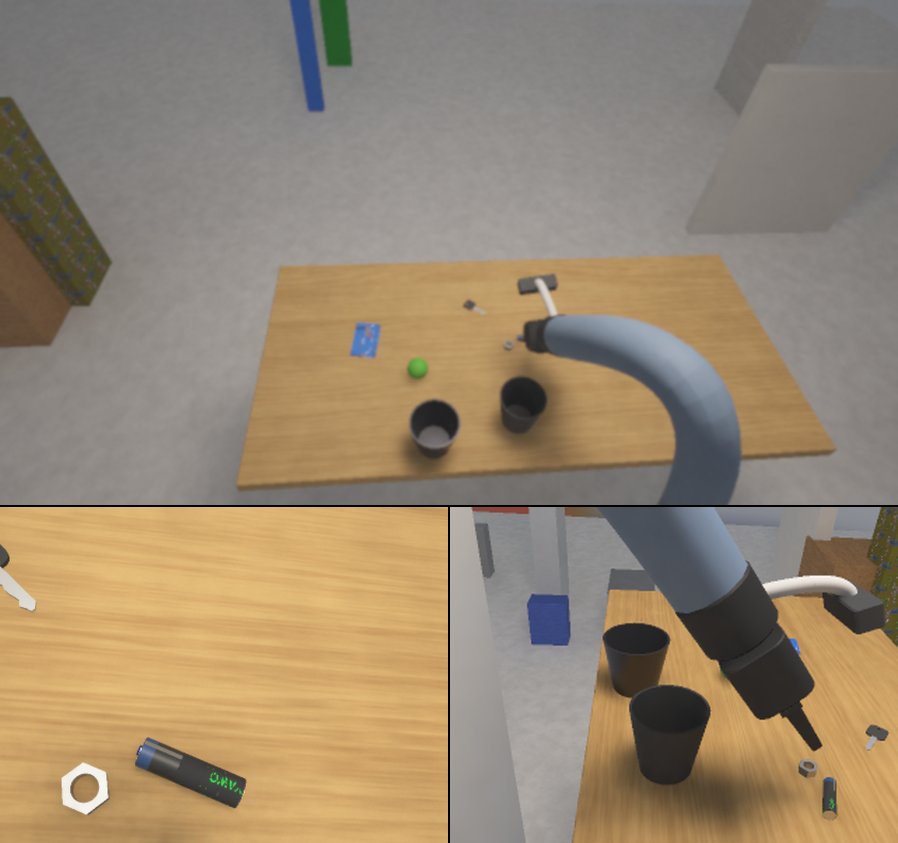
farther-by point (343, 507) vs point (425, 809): 2.1 inches.
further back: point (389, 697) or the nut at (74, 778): Point (389, 697).
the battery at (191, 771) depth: 7.5 inches.
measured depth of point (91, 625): 8.6 inches.
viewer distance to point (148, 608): 9.0 inches.
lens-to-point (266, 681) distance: 9.0 inches.
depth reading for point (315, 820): 8.2 inches.
